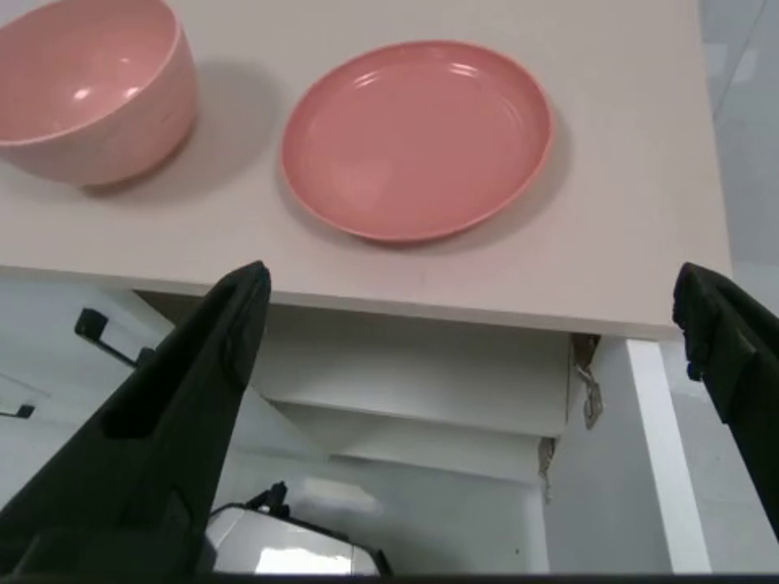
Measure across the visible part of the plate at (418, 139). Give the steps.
Real span ≈ 16.9 cm
Opposite edges: (289, 183), (544, 98)
Apparent span = sqrt((544 - 289)^2 + (183 - 98)^2) = 269 px
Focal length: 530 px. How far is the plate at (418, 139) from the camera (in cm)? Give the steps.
Distance = focal length * real span / apparent span = 530 * 16.9 / 269 = 33.3 cm
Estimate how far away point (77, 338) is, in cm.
47.5
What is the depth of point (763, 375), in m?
0.091
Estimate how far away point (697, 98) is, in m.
0.347
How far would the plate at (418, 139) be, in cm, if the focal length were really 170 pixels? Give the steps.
Distance = focal length * real span / apparent span = 170 * 16.9 / 269 = 10.7 cm
